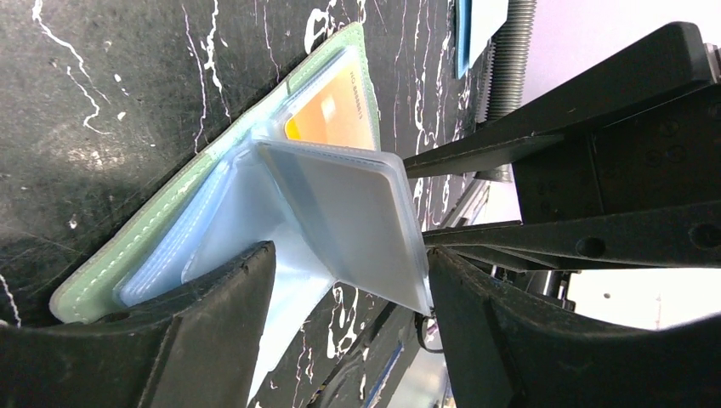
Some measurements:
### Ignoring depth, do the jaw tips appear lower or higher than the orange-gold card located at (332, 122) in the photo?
lower

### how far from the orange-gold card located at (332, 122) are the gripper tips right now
5.7cm

